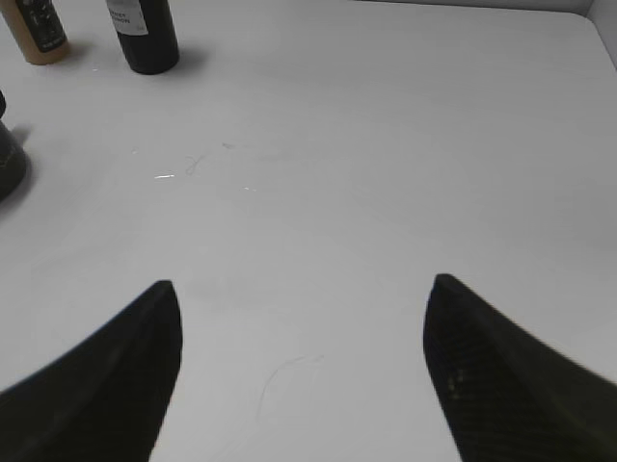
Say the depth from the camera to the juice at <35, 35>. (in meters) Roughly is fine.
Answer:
0.51 m.
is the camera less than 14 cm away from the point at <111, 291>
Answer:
No.
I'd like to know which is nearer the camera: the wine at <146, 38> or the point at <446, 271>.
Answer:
The point at <446, 271>.
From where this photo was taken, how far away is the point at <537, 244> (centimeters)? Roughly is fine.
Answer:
38 cm.
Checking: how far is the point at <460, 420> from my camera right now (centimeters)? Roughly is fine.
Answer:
10 cm.
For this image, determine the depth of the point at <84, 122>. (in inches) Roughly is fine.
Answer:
19 in.
